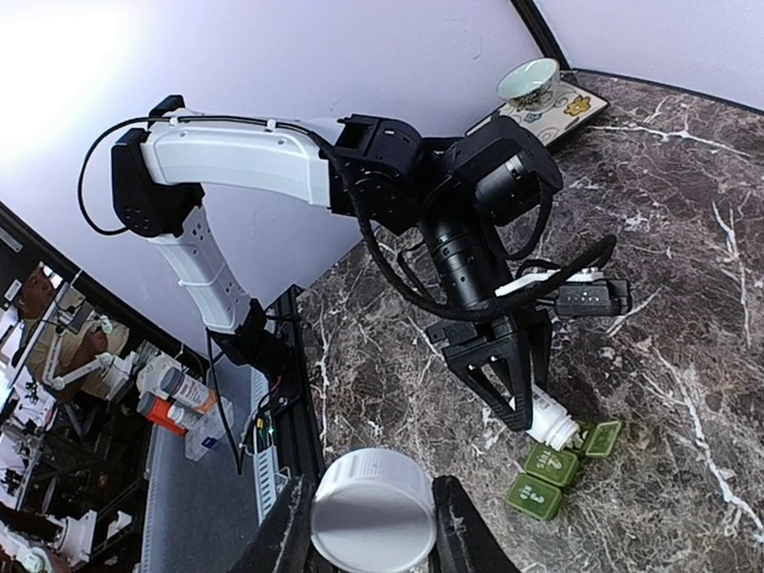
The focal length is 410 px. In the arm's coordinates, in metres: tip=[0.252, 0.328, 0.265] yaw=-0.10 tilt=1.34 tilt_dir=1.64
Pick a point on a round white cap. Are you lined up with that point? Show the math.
Round white cap: pixel (373, 522)
Going straight down, the gripper lands at: (372, 495)
Offset right in the image ≈ 0.006 m
Offset up in the image ≈ -0.010 m
Image right, in the arm's axes = (cos(yaw), sin(yaw)) = (cos(-0.10), sin(-0.10)) = (0.995, -0.100)
Image up, in the arm's axes = (-sin(yaw), cos(yaw)) = (0.100, 0.995)
Move = offset right × image right + offset up × image up = 0.006 × (0.995, -0.100) + (-0.010) × (0.100, 0.995) = (0.005, -0.011) m
New position = tip + move = (0.252, 0.328) + (0.005, -0.011) = (0.257, 0.317) m
Length of the move = √(0.005² + (-0.011)²) = 0.012 m
Lined up (within 0.02 m)? 0.012 < 0.02, so yes
